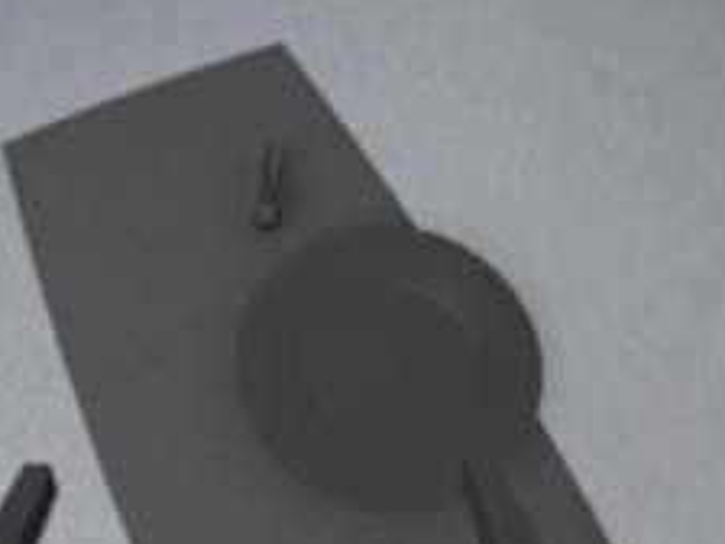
Estimate depth: the bolt @ 270,192. Give it in cm. No need to be exact. About 44 centimetres
Q: distance between the spot at pixel 347,348 and the spot at pixel 231,4 in cm? No need to be exact. About 36 centimetres
Guess how far the spot at pixel 425,322 is from the lens. Give it in cm. No need to be exact. About 41 centimetres
Tell me how far into the scene the spot at pixel 43,173 sits, measured from the camera. Give it in cm. No need to be exact. About 45 centimetres
Please report the distance between the lens and the spot at pixel 681,108. Give it in cm. No need to be exact. About 56 centimetres
